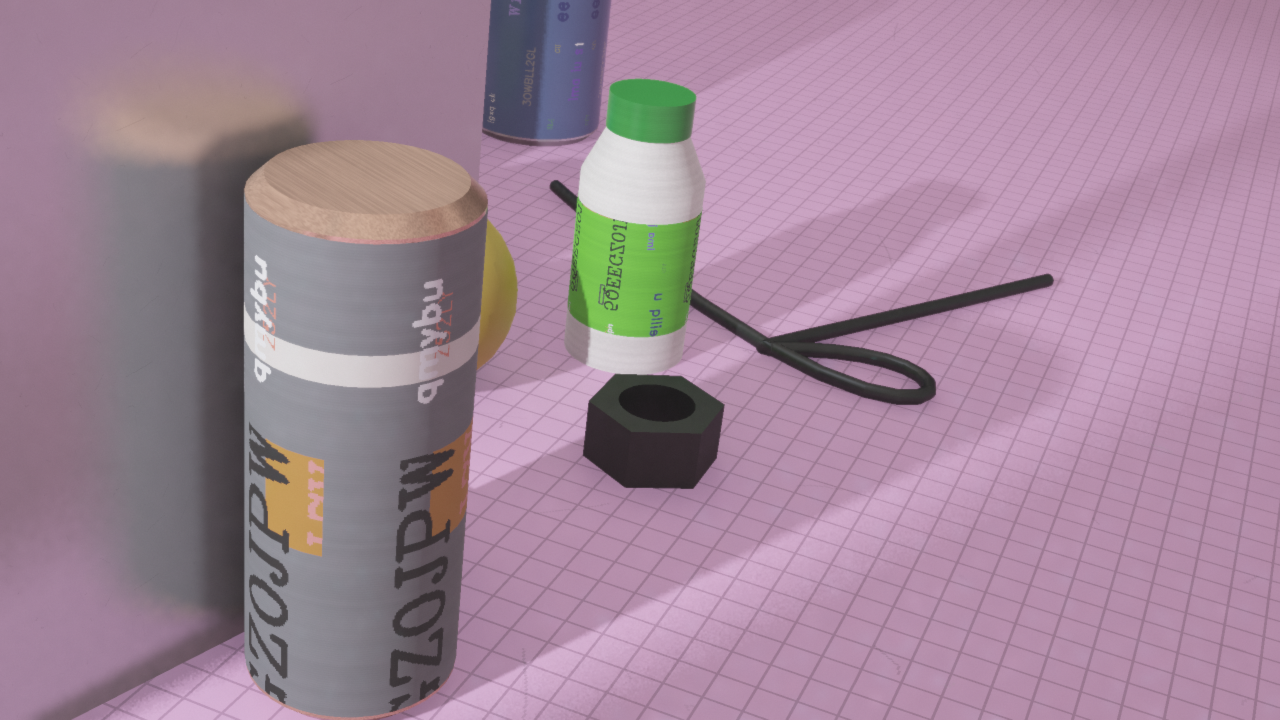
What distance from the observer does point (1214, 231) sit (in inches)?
30.66

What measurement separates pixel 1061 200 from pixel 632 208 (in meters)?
0.324

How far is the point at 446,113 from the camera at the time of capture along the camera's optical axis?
41.2 cm

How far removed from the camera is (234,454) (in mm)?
397

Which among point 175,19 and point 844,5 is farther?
point 844,5

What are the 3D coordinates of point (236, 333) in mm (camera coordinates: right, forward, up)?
(-95, 382, 6)

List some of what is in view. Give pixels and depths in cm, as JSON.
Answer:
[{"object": "nut", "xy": [649, 442], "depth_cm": 50.2}, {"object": "bottle", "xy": [636, 232], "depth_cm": 55.3}]

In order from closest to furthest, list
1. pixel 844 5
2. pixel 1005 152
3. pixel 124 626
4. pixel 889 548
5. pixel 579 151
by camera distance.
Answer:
pixel 124 626 < pixel 889 548 < pixel 579 151 < pixel 1005 152 < pixel 844 5

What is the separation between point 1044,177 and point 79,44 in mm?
594

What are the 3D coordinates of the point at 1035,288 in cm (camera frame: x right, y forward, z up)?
(16.7, 68.5, 3.0)

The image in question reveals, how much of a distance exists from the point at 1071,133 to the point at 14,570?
680mm

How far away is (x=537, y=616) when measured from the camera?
443 mm

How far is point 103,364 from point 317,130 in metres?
0.073

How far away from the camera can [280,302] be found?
0.345m

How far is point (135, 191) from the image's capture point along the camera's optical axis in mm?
345

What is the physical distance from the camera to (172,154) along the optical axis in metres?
0.349

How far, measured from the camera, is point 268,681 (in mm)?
393

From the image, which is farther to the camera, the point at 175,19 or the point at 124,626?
the point at 124,626
